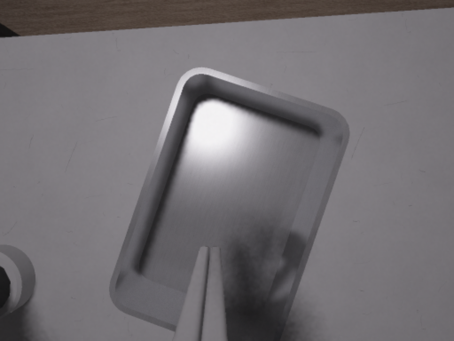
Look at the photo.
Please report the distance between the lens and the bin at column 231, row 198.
0.255 m.
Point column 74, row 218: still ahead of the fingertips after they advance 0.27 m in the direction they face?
No.
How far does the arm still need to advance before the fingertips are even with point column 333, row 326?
0.055 m.
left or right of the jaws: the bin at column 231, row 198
Right.
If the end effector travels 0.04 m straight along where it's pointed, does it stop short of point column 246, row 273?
Yes.
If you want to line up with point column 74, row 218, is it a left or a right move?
Left.
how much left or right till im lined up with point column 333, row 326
Right 0.148 m.
